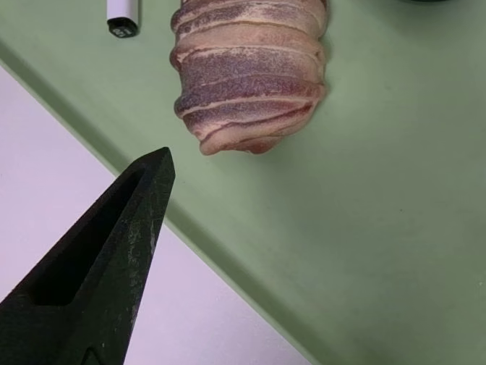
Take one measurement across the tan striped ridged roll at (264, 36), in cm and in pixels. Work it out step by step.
True span ≈ 6.3 cm
Endpoints: (175, 36), (320, 36)
Span in pixels = 320 − 175 = 145 px
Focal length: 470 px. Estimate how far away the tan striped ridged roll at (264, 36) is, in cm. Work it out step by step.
Distance = focal length × true span ÷ span in pixels = 470 × 6.3 ÷ 145 = 20.4 cm
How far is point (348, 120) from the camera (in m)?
0.217
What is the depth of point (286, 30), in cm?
18.6
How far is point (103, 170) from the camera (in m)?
0.244
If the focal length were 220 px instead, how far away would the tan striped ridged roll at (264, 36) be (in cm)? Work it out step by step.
Distance = focal length × true span ÷ span in pixels = 220 × 6.3 ÷ 145 = 9.6 cm
